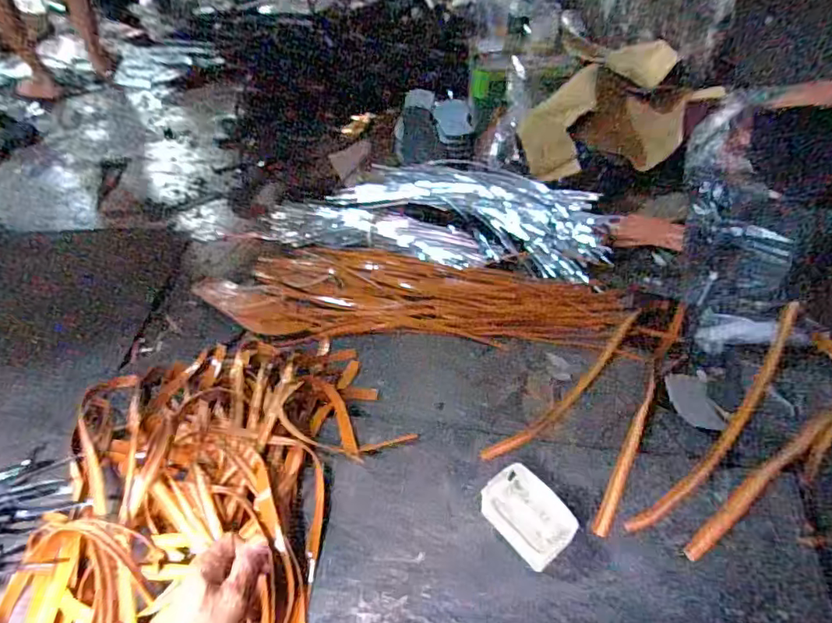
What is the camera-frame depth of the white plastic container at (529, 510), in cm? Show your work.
Opposite edges: (493, 476), (562, 551)
Real size parallel to the image plane ≈ 11.8 cm
Size in pixels = √((562 - 493)² + (551 - 476)²) = 102 px
Focal length ≈ 540 px
Depth = focal length × real size / size in pixels = 540 × 11.8 / 102 = 62.5 cm
